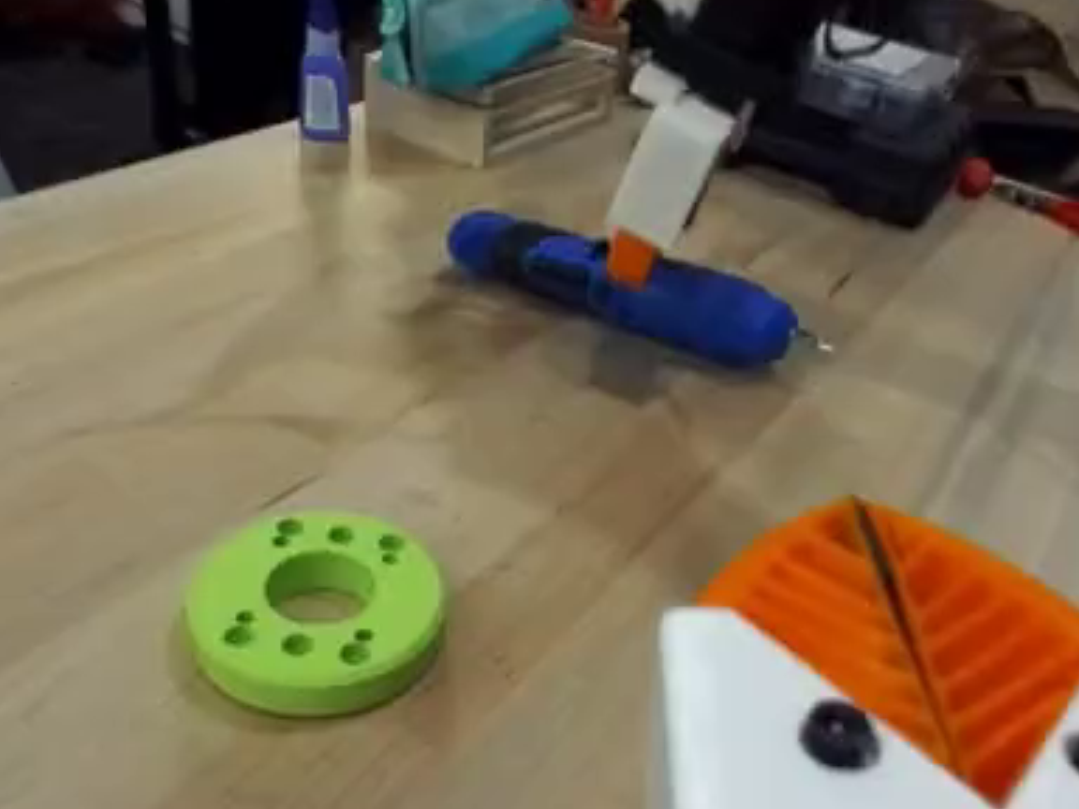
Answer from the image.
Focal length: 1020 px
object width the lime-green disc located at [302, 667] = 0.085 m.
